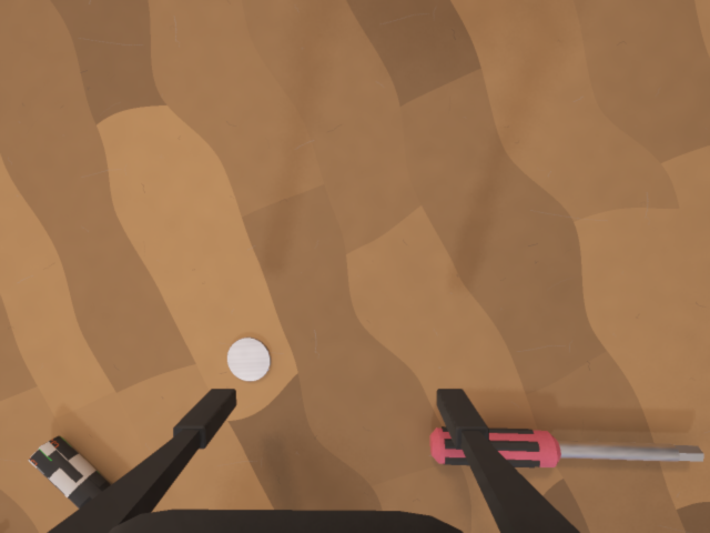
Along the direction of approach, how far does the screwdriver lie ahead of the tips?
A) 27 mm B) 13 mm
B
Along the direction of approach, how far does the coin lie ahead of the tips?
A) 34 mm B) 64 mm C) 226 mm D) 120 mm
A
Along the direction of approach, how far does the battery lie ahead of the tips?
A) 30 mm B) 50 mm
A
Along the direction of approach, how far does the spot at x=381, y=292 lie ahead of the tips?
A) 32 mm B) 63 mm
A
Along the direction of approach, how far does the spot at x=705, y=116 lie ahead of the tips?
A) 12 mm B) 23 mm
B
Along the direction of approach, how far does the spot at x=602, y=309 lie ahead of the tips in millimetres?
25 mm
How far left/right must the TCP travel to sit in line with the spot at x=381, y=292 in millimetres?
right by 19 mm
